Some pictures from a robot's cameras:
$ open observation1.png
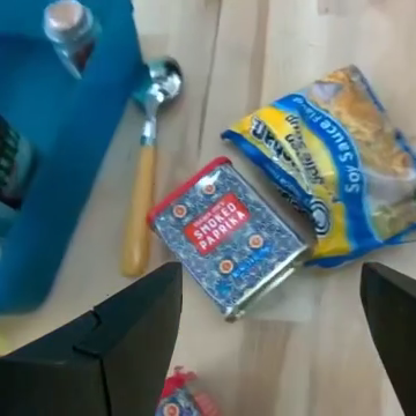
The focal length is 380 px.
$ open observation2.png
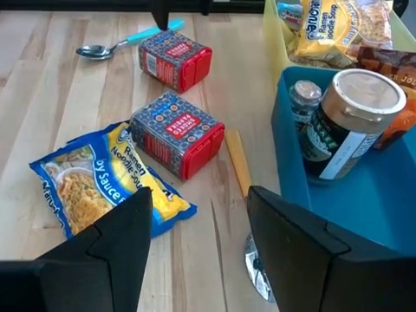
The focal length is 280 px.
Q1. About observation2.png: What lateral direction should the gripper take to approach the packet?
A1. left

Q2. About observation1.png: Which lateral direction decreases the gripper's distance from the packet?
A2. right

